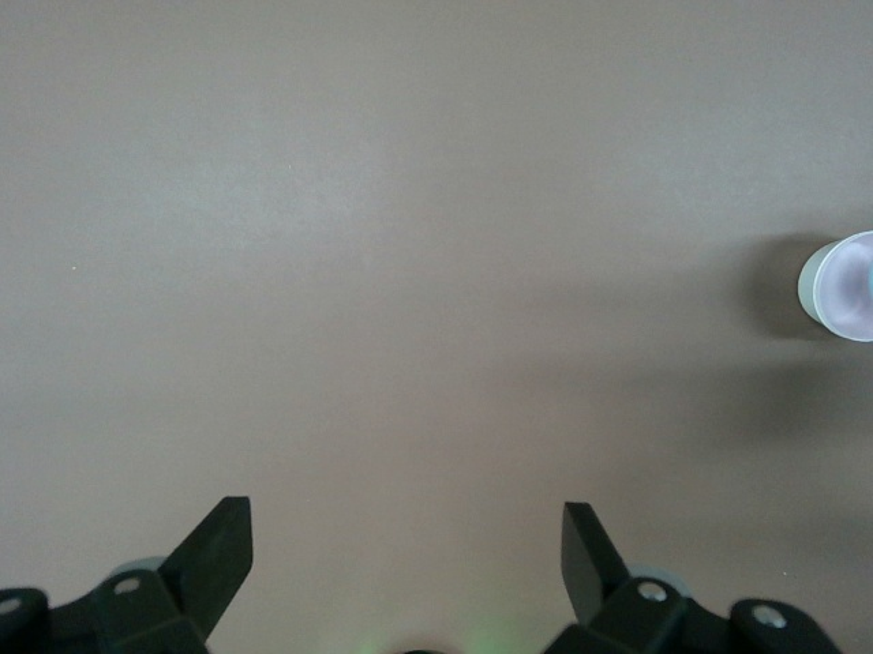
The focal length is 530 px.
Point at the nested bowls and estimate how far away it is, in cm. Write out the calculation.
Pixel: (846, 286)
Opposite edges: (834, 243), (834, 334)
Span in the image = 334 − 243 = 91 px
True span ≈ 9.7 cm
Depth = focal length × true span ÷ span in the image = 530 × 9.7 ÷ 91 = 56.5 cm
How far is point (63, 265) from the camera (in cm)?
61.0
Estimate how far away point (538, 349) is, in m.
0.618
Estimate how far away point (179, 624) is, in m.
0.092
